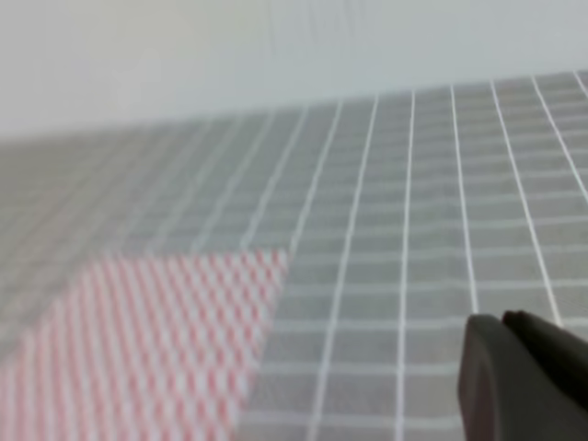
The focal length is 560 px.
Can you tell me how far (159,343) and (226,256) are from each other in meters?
0.109

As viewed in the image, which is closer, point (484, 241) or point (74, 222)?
point (484, 241)

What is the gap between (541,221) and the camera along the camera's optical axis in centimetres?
43.4

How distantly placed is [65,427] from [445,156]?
0.407 m

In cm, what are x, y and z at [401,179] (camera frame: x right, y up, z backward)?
(10.2, 3.9, -53.7)

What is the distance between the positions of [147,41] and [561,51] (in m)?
0.470

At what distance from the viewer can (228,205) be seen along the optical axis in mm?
571

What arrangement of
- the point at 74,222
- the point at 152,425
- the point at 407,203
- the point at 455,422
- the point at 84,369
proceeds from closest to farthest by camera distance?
the point at 455,422, the point at 152,425, the point at 84,369, the point at 407,203, the point at 74,222

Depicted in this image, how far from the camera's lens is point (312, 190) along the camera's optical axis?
0.559 metres

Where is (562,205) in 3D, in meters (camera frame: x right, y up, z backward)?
(0.210, 0.011, -0.447)

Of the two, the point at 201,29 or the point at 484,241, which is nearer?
the point at 484,241

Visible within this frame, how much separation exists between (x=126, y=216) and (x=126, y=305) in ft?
0.554

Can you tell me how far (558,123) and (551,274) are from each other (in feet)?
0.783

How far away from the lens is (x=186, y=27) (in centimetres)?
66.0

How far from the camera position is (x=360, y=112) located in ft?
2.284

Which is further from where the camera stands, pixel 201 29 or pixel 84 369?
pixel 201 29

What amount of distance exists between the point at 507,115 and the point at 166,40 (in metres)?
0.396

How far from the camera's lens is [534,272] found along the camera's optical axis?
38.8 cm

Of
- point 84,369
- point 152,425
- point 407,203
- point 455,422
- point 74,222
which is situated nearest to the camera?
point 455,422

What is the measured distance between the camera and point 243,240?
50.5 centimetres

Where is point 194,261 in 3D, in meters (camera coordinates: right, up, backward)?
(-0.088, -0.036, -0.493)

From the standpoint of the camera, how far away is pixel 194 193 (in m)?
0.612

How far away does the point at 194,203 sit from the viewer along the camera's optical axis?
23.30 inches
